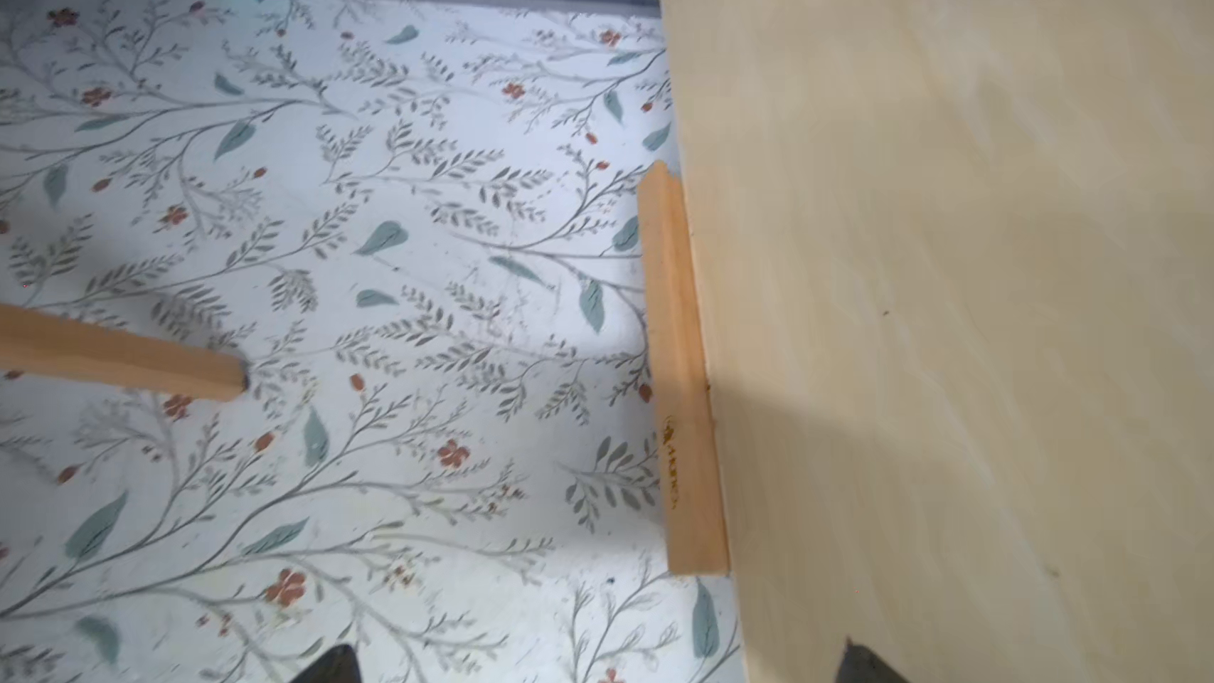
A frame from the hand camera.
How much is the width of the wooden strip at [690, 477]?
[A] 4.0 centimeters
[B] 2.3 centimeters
B

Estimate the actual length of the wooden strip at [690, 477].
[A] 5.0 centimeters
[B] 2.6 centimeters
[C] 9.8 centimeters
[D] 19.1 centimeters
D

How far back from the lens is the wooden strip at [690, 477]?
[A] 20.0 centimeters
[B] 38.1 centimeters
A

